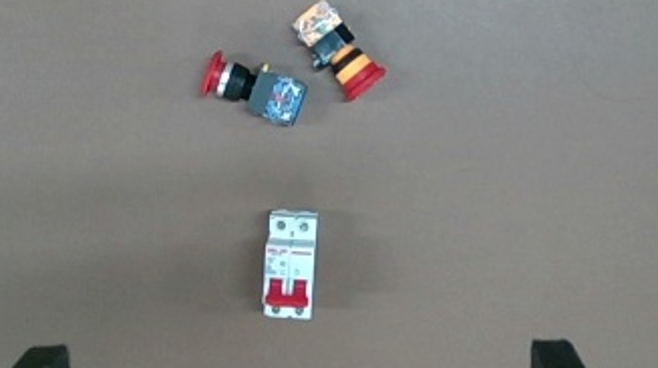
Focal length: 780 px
Q1. Measure the width of the white circuit breaker from the image.
A1. Roughly 3.6 centimeters.

Q2. Determine the length of the white circuit breaker.
A2. Roughly 7.7 centimeters at its longest.

Q3. What depth would a depth sensor at the camera report for the white circuit breaker?
A3. 58.3 centimeters from the camera.

